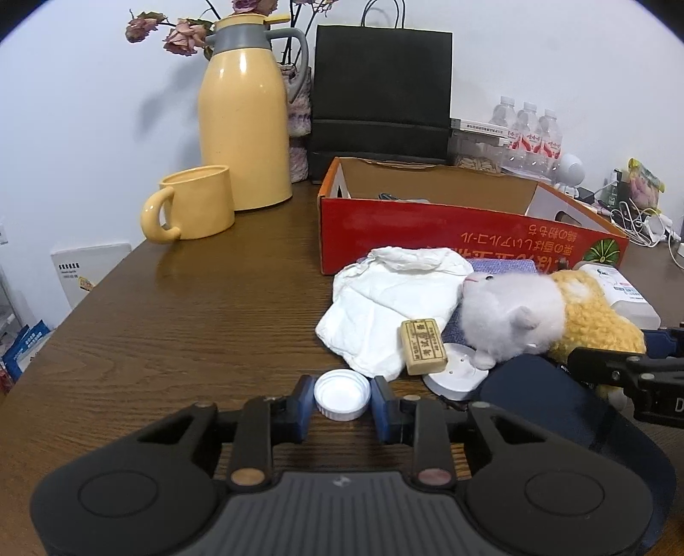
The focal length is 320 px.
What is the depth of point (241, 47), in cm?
31.8
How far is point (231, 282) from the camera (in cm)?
27.6
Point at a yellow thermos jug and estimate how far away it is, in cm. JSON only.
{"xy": [243, 97], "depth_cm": 34.8}
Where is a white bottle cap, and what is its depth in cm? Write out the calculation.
Pixel: (343, 391)
Edges: (342, 369), (342, 421)
Span in the image = 421 − 369 = 52 px
Real span ≈ 2.7 cm
Depth = focal length × real span / span in the image = 320 × 2.7 / 52 = 16.6 cm
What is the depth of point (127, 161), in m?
0.626
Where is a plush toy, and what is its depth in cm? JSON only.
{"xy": [511, 315], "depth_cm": 15.3}
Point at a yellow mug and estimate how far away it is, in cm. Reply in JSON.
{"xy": [196, 197], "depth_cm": 33.1}
